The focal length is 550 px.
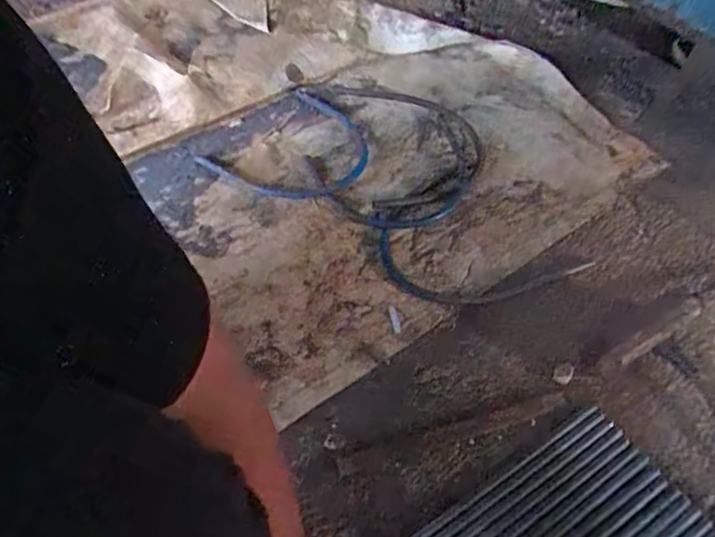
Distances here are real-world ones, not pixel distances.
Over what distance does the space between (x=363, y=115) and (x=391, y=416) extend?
1.677ft

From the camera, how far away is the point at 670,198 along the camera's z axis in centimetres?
84.2

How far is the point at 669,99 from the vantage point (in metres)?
1.07

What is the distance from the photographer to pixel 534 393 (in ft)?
2.14

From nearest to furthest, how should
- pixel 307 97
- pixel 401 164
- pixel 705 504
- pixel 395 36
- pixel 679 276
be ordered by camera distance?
pixel 705 504 → pixel 679 276 → pixel 401 164 → pixel 307 97 → pixel 395 36

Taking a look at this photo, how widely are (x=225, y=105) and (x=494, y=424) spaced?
2.106ft

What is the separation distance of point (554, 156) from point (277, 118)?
451 millimetres

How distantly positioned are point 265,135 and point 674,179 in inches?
26.14

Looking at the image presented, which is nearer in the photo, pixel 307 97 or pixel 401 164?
pixel 401 164

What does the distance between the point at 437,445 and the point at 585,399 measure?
7.28 inches

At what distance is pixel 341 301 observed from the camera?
716mm

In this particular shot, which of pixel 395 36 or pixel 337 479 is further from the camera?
pixel 395 36

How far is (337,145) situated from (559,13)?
1.739ft

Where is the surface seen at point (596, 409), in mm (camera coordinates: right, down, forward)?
(273, 162, 632)

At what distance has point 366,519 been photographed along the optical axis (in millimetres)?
567

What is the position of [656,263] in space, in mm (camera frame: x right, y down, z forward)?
(415, -7, 766)

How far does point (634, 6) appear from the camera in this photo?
3.831 feet

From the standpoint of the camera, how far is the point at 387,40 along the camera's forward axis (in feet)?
3.79

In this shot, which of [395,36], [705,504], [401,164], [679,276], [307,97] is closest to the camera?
[705,504]

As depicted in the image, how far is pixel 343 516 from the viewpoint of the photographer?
0.57 meters

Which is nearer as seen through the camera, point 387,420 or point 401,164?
point 387,420

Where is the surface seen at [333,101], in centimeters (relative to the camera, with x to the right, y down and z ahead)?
(-4.3, -29.9, 98.8)

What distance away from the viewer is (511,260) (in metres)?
0.76
